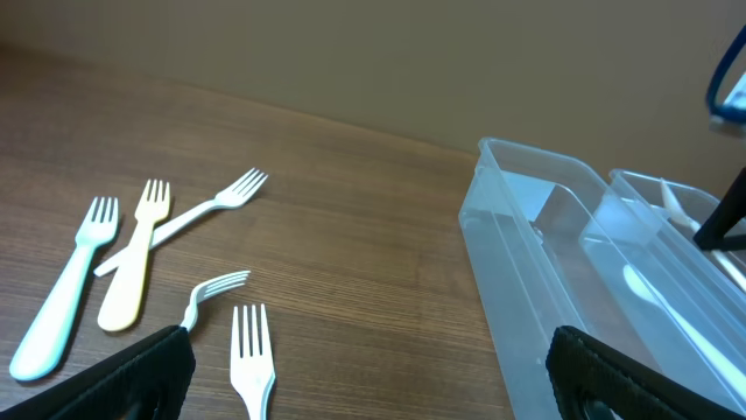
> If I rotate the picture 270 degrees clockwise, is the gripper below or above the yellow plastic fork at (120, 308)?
above
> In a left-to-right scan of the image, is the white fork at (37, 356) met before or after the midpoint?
before
